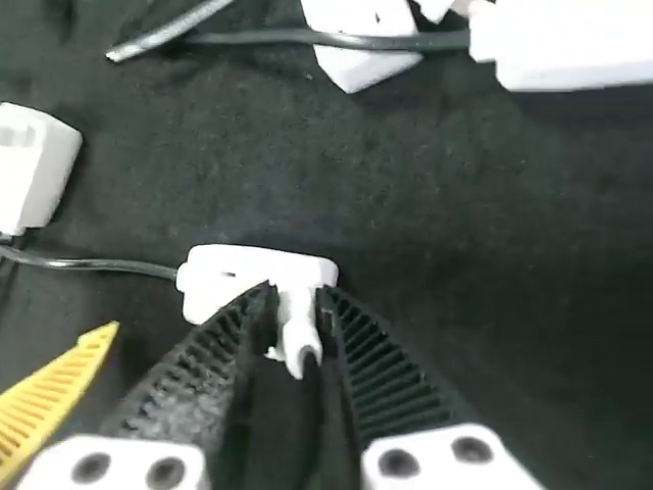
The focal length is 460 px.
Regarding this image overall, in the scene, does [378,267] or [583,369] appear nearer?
[583,369]

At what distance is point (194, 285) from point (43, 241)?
107mm

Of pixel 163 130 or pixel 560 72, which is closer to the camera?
pixel 560 72

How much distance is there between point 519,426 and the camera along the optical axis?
13.5 centimetres

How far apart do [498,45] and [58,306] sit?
0.675 feet

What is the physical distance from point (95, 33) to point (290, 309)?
0.162 metres

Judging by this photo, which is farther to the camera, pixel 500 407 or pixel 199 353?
pixel 500 407

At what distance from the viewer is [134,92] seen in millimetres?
196

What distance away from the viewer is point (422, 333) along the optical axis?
0.146 meters

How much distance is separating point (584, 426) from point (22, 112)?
0.239 metres

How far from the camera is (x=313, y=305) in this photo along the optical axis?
13.3 centimetres

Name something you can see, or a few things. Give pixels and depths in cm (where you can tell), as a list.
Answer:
- white rectangular block (230, 274): 15.3 cm
- thin black cable (93, 265)

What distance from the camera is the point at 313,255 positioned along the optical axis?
0.531 ft

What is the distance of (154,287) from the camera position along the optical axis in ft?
0.623

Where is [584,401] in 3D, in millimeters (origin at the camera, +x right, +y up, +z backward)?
(73, -45, -129)

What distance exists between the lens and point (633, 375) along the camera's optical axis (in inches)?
4.88

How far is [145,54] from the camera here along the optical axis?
0.636 feet

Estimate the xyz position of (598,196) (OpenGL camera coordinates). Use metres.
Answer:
(0.076, 0.011, -0.128)
